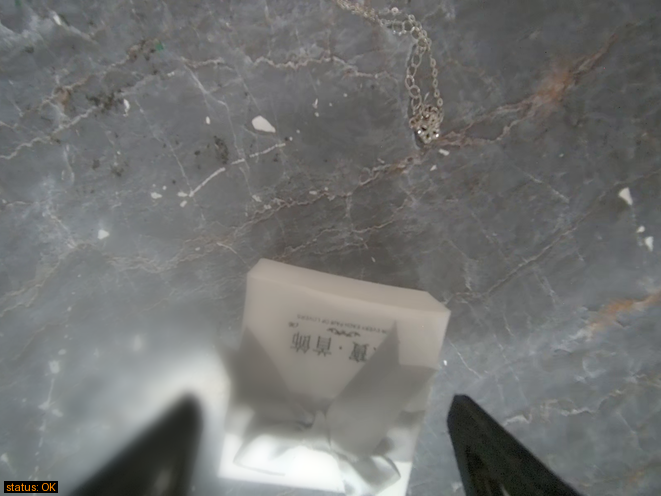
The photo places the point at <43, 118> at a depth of 4.1 inches.
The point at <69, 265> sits 4.4 inches from the camera.
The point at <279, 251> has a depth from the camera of 4.6 inches.
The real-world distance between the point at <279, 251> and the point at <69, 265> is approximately 3.4 inches.
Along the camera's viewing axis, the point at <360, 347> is 3.8 inches out.
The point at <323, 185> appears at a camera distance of 4.5 inches.
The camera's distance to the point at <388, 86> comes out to 4.3 inches.
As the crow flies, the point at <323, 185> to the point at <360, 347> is 2.4 inches.
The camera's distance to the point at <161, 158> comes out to 4.3 inches.
